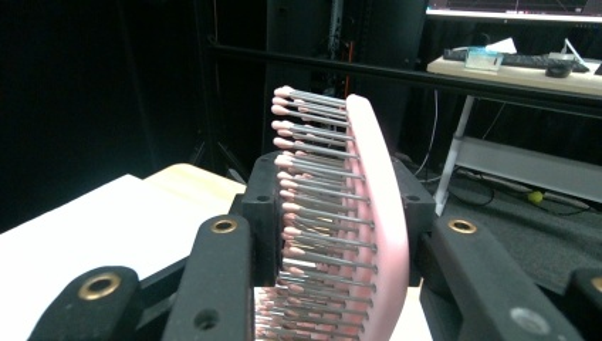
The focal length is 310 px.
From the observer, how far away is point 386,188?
7.8 centimetres

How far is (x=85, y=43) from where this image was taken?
3.278 ft

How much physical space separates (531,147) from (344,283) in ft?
5.75

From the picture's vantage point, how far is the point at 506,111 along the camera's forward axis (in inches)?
56.82

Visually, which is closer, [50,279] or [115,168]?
[50,279]

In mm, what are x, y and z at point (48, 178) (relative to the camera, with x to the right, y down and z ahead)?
(-833, 26, 1014)

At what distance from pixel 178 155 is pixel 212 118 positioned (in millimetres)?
241

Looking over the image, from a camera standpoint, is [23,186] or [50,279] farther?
[23,186]

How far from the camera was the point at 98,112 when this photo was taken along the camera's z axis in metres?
1.09

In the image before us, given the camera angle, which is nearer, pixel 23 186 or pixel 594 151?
pixel 23 186

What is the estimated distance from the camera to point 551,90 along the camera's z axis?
2.544ft

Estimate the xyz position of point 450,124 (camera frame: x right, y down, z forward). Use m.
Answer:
(0.702, -0.215, 1.437)

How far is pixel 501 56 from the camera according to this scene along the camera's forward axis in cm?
92.5

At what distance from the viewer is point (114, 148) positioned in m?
1.18

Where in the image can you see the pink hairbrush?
(355, 213)

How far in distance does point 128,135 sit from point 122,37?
0.36 metres

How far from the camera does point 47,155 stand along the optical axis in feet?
3.25

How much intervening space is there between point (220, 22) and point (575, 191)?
1.66m
